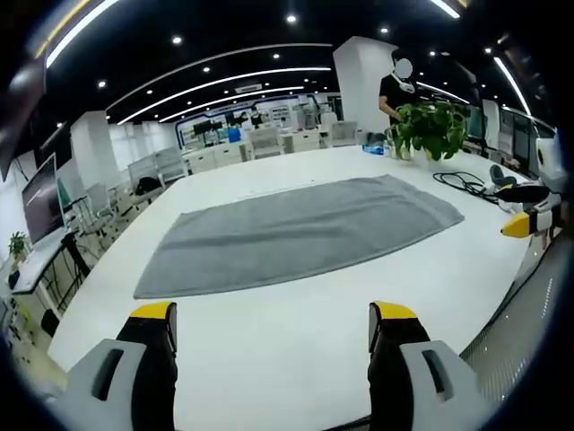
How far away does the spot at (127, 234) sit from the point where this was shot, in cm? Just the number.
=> 48.2
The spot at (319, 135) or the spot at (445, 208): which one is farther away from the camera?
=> spot at (319, 135)
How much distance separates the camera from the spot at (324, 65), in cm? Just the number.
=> 399.5
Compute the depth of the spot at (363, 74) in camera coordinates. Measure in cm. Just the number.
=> 241.8
